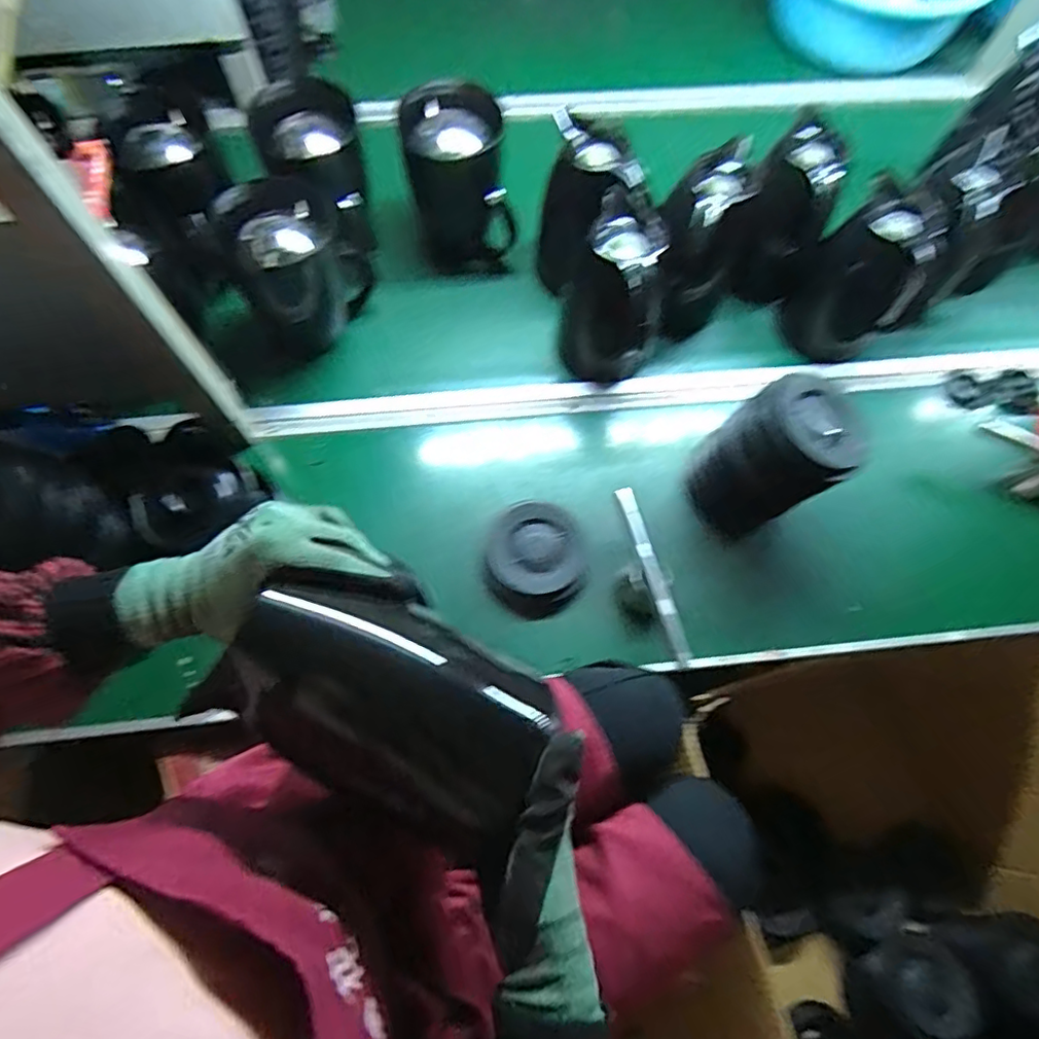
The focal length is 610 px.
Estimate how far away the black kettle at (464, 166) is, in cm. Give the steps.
Edge pixels: (439, 80), (463, 273)
Actual span ≈ 25.2 cm
Span in the image = √((463 − 439)² + (273 − 80)²) = 194 px
Distance = focal length × actual span ÷ span in the image = 610 × 25.2 ÷ 194 = 79.2 cm
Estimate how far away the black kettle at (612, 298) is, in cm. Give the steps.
Edge pixels: (638, 191), (600, 385)
Actual span ≈ 23.3 cm
Span in the image = √((638 − 600)² + (385 − 191)²) = 198 px
Distance = focal length × actual span ÷ span in the image = 610 × 23.3 ÷ 198 = 71.8 cm
